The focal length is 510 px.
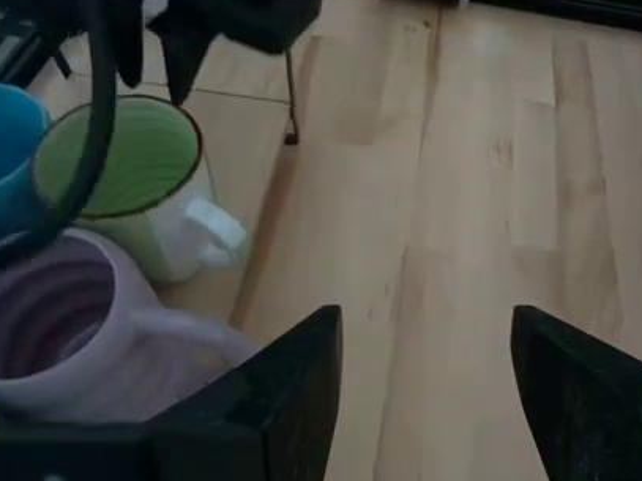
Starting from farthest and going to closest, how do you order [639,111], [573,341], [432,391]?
[639,111]
[432,391]
[573,341]

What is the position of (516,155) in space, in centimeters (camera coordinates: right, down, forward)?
(19.6, -8.5, 49.1)

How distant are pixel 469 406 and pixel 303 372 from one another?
32.3 cm

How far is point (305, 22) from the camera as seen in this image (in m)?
0.254

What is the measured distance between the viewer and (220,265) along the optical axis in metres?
0.374

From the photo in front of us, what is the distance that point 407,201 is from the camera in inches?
18.16

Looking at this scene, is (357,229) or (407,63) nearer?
(357,229)

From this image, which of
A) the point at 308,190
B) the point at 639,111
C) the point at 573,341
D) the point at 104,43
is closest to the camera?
the point at 573,341

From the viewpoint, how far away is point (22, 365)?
286 millimetres

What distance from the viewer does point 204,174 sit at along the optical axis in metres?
0.302

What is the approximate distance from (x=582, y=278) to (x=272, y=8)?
335 millimetres

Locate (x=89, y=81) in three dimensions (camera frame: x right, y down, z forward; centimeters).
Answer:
(-19.9, -13.8, 47.2)

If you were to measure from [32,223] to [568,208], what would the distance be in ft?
1.386

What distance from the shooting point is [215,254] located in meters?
0.339

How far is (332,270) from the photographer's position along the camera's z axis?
42.3 centimetres

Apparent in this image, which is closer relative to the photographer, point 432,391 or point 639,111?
point 432,391

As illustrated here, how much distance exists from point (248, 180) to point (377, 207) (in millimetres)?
117

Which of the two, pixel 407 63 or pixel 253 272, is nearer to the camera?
pixel 253 272

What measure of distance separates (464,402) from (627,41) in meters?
0.517

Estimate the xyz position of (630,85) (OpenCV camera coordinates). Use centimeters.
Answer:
(35.8, -18.0, 55.0)

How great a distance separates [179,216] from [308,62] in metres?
0.334

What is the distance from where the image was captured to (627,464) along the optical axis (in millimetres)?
60

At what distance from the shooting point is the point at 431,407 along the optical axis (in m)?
0.361
